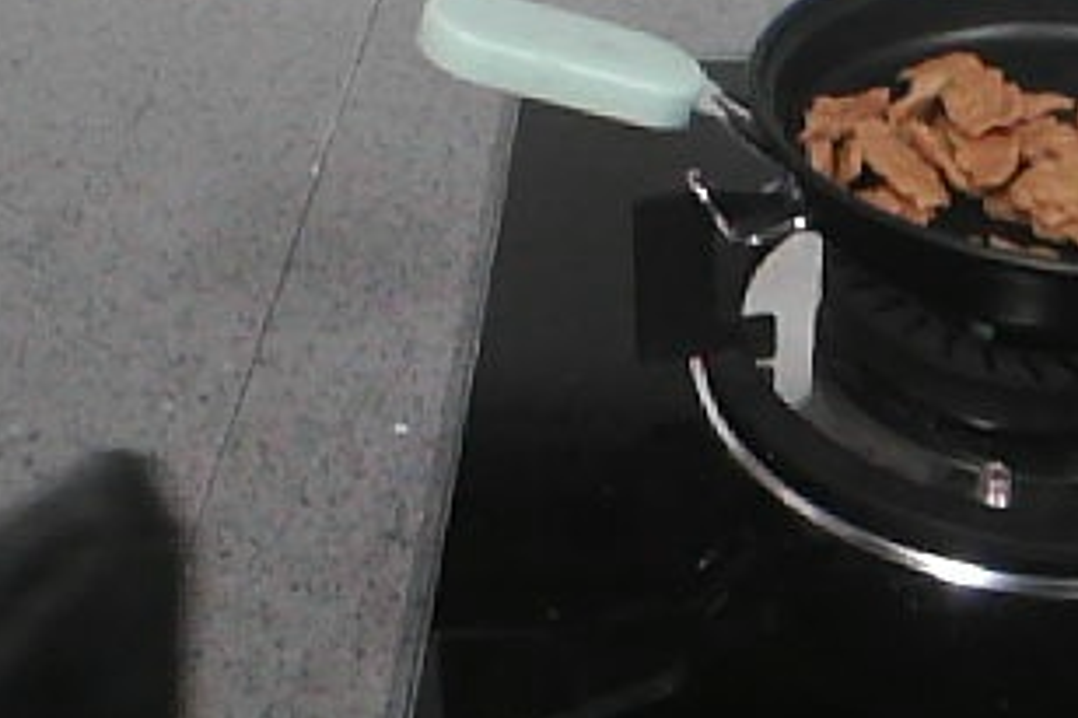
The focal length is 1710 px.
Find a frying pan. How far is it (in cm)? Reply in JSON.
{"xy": [1076, 19], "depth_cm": 48.5}
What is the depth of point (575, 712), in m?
0.364
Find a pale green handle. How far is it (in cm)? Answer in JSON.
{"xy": [502, 40], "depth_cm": 37.1}
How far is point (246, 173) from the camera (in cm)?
55.1
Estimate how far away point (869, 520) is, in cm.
40.0
